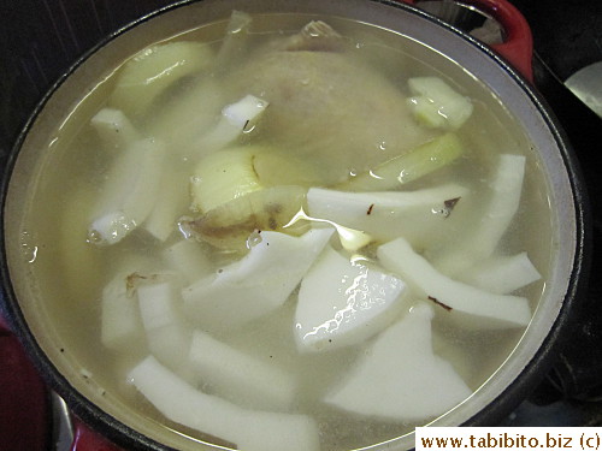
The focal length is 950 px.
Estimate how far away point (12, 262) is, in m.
0.357
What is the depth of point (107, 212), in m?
0.393
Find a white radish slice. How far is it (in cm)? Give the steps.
Pixel: (391, 212)
Endpoints: (308, 208), (454, 215)
Apparent size = √((454 − 308)² + (215 − 208)²) = 146 px
Physical size ≈ 6.0 cm
Depth = focal length × physical size ÷ apparent size = 950 × 6.0 ÷ 146 = 39.0 cm
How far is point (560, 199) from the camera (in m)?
0.383
